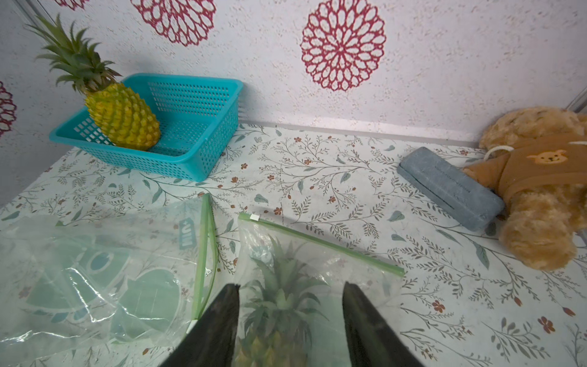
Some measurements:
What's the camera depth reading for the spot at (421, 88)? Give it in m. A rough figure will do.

0.45 m.

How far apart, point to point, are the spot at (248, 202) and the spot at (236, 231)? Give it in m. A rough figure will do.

0.06 m.

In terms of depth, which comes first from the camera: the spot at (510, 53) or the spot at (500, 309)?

The spot at (500, 309).

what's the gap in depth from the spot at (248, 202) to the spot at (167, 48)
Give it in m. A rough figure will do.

0.10 m.

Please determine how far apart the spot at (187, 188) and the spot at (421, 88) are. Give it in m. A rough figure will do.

0.56 m.

